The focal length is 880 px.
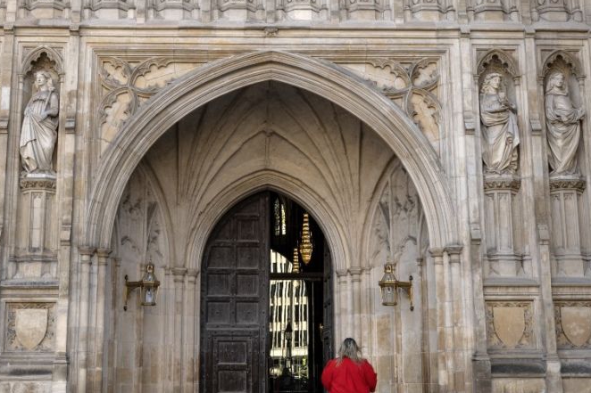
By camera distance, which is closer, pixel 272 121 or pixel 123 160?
pixel 123 160

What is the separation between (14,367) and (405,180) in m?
7.36

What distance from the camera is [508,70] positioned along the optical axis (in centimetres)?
1423

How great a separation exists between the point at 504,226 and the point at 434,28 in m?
3.39

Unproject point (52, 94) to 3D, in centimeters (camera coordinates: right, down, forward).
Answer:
(-381, -159, 1403)

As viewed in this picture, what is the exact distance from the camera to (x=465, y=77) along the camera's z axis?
14.1 meters

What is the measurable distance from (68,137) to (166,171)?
3.05 m

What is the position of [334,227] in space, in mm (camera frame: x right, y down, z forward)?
(748, 601, 16959)

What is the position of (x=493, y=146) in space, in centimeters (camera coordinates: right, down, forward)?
(311, -79, 1384)

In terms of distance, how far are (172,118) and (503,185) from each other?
17.5 feet

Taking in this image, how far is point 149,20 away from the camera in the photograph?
14329mm

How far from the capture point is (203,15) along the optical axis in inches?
564

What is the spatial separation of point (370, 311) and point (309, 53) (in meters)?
5.09

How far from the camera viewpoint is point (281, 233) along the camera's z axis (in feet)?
80.2

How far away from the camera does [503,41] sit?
1422 cm

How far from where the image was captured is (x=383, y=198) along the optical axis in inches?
652

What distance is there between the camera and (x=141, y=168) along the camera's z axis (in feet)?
52.9

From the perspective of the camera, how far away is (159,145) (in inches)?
648

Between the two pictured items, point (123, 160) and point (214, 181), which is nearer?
point (123, 160)

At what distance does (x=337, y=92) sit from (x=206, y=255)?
184 inches

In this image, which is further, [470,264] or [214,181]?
[214,181]
